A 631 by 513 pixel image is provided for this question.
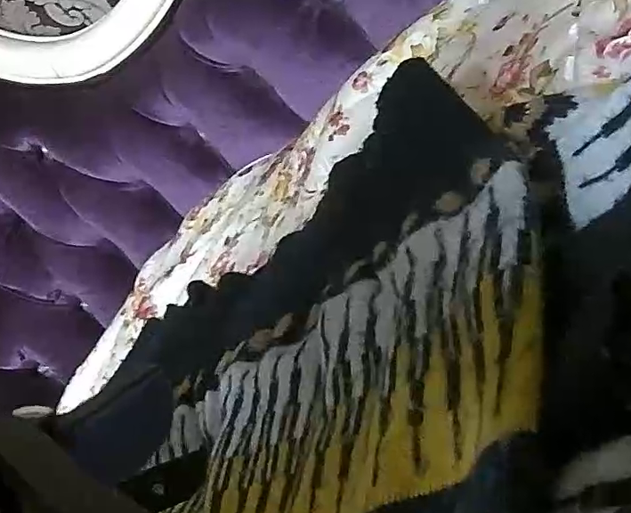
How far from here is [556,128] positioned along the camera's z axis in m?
0.176

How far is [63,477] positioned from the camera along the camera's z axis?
0.245 ft

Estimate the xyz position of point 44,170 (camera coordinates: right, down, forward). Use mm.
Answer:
(-266, -80, 610)

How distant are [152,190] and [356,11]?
284 mm

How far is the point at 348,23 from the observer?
15.38 inches

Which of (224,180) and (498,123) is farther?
(224,180)

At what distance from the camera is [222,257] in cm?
42.1

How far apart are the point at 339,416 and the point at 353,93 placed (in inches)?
8.29

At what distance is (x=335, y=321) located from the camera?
0.204 m

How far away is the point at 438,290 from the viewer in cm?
16.7

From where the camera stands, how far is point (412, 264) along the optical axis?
7.25 inches

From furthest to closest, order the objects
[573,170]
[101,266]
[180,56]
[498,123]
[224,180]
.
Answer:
[101,266] → [224,180] → [180,56] → [498,123] → [573,170]

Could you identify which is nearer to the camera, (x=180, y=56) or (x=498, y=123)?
(x=498, y=123)

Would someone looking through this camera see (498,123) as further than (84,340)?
No

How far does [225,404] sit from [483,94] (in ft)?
0.507

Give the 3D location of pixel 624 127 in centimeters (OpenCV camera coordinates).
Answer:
(7.3, -3.0, 14.5)

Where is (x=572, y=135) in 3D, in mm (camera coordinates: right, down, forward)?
(68, -32, 165)

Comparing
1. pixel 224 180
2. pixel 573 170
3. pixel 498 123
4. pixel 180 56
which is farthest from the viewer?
pixel 224 180

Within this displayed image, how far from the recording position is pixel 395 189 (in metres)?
0.217

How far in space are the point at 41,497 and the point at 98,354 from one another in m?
0.568

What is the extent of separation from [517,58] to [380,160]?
69 millimetres

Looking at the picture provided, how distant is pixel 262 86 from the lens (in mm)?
466

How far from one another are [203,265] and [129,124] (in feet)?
0.580
